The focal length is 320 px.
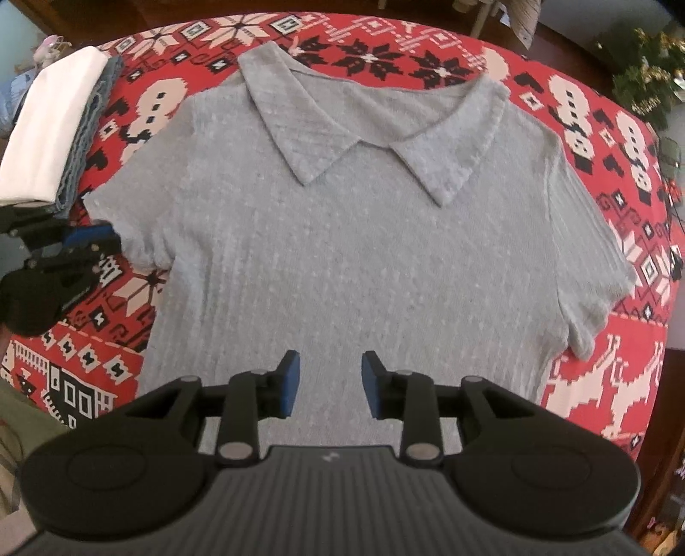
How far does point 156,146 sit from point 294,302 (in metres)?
0.22

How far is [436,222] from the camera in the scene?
259 millimetres

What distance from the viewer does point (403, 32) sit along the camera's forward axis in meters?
0.28

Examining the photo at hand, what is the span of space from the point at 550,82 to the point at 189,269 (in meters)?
0.47

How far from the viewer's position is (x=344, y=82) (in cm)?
26.4

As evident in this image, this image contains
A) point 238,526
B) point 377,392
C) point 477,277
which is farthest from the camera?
point 477,277

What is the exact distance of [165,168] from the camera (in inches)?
10.63

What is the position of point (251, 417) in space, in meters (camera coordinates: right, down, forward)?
(-0.019, 0.032, 0.069)

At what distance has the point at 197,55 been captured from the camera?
0.29 meters

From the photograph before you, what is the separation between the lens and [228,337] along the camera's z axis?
25.9cm

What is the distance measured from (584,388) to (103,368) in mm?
519

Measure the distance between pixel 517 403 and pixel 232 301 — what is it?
0.764ft

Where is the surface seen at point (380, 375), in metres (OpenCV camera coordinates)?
(0.016, 0.030, 0.099)

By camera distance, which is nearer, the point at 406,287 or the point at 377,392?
the point at 377,392

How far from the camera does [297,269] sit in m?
0.26

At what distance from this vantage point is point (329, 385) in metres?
0.26

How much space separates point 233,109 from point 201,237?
13.2cm

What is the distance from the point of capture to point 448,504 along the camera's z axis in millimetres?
41

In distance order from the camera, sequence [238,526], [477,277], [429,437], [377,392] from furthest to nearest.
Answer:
[477,277] > [377,392] > [429,437] > [238,526]

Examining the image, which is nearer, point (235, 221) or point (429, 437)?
point (429, 437)

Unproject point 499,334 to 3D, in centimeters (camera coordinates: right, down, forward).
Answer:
(15.0, 4.5, 25.2)

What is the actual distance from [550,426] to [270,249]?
0.782 feet
